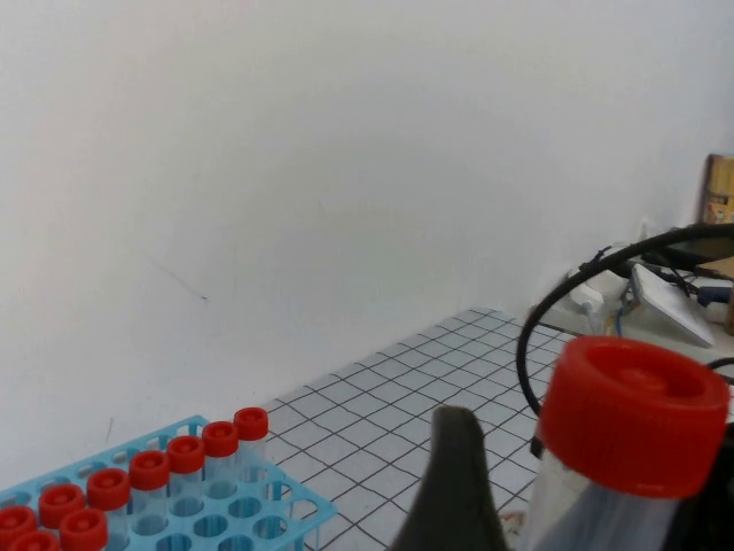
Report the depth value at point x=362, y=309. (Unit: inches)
roughly 35.5 in
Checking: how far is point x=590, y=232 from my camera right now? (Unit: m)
roughly 1.391 m
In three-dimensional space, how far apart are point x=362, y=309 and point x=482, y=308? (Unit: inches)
roughly 12.3 in
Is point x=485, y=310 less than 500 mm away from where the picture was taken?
nope
